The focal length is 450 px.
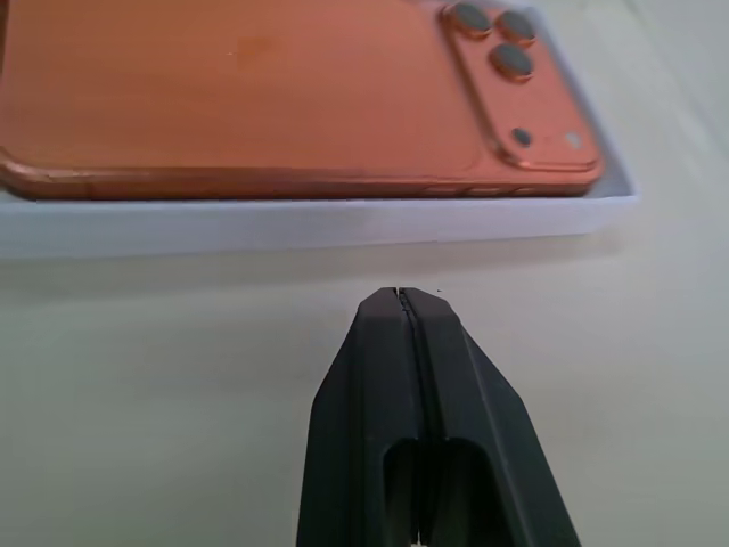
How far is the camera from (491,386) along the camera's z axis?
6.5 centimetres

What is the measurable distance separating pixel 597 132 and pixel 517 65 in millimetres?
43

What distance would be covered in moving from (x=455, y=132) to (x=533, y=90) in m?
0.05

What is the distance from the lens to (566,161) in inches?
6.02

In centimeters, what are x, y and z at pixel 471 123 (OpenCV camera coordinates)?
(3.8, -5.0, 15.0)

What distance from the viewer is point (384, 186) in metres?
0.12

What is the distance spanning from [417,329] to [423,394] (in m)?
0.01

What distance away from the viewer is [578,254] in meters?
0.17

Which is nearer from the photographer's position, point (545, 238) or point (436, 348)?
point (436, 348)

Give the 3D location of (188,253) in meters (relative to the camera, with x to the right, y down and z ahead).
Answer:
(-0.045, -0.005, 0.119)

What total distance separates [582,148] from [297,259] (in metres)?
0.11

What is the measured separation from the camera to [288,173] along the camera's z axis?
114mm

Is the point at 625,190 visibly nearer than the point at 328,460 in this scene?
No

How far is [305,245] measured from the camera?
0.13 metres

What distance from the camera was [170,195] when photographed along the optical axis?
0.357 feet

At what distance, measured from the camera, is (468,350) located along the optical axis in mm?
70

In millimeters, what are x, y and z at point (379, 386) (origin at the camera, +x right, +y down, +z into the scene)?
(3, 16, 63)

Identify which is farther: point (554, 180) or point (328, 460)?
point (554, 180)

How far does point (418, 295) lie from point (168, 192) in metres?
0.07

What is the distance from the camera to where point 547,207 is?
150 mm
